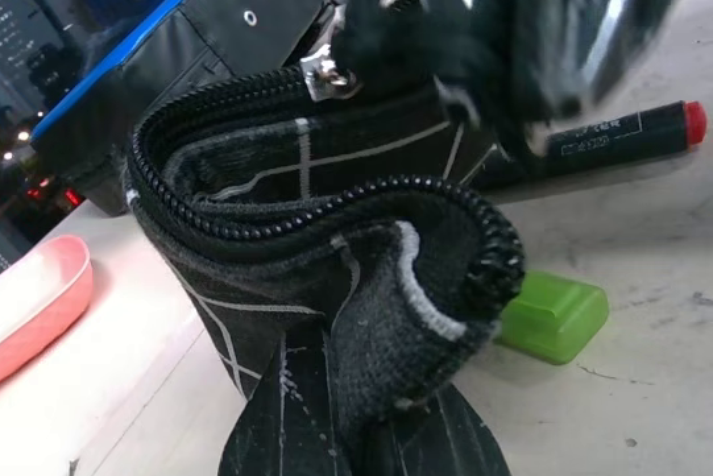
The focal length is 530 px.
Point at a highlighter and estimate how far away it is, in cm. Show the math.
Pixel: (550, 319)
Edge pixels: (538, 357), (568, 280)
Size in pixels = √((568 - 538)² + (357 - 280)²) = 83 px
Actual size ≈ 2.6 cm
Distance from the camera = focal length · actual size / size in pixels = 530 · 2.6 / 83 = 16.6 cm
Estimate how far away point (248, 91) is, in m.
0.098
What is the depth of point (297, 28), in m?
0.492
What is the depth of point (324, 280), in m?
0.079
